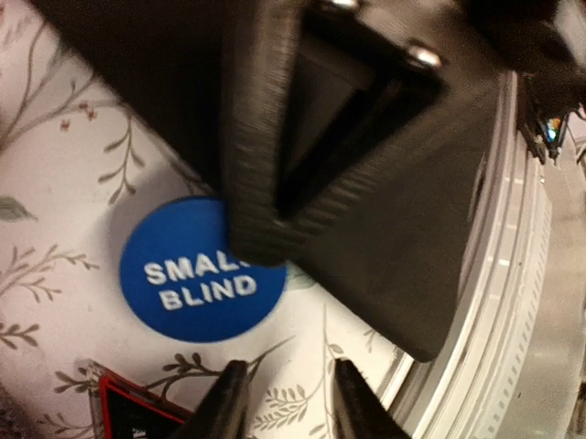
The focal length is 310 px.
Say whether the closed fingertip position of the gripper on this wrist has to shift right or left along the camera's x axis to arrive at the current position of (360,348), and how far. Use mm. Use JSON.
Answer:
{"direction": "right", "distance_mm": 31}

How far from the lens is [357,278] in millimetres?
120

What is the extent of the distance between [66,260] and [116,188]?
30 mm

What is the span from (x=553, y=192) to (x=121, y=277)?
44.8cm

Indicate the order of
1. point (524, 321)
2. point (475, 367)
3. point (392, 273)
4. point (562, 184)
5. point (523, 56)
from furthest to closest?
point (562, 184)
point (524, 321)
point (475, 367)
point (392, 273)
point (523, 56)

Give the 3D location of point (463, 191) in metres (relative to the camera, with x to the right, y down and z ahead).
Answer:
(0.111, -0.015, 0.179)

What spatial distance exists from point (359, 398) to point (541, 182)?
1.150 ft

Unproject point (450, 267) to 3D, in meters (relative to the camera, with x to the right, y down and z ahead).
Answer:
(0.085, 0.028, 0.149)

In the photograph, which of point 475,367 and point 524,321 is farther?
point 524,321

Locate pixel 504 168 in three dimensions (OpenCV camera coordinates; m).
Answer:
(0.189, -0.041, 0.229)

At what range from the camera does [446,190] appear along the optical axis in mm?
168

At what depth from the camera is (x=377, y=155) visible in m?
0.07

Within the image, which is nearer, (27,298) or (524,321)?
(27,298)

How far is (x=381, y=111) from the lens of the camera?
78 mm

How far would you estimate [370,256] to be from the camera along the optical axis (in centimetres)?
12.6

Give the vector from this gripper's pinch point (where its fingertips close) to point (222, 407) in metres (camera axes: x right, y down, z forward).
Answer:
(-0.017, -0.005, -0.028)

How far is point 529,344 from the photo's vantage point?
0.717 feet

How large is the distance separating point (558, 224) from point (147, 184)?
1.457 feet

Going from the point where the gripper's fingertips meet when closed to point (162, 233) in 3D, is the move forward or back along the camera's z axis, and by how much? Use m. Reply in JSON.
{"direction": "back", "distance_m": 0.019}

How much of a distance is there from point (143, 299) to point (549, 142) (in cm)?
48.9

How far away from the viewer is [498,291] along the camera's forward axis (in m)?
0.20

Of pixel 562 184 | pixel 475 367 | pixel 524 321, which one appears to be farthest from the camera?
pixel 562 184

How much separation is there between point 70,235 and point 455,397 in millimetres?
222

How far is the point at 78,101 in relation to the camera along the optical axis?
0.296ft

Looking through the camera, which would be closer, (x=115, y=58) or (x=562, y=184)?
(x=115, y=58)

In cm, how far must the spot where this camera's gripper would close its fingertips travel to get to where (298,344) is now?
2.3

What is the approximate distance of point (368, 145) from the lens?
7.0cm
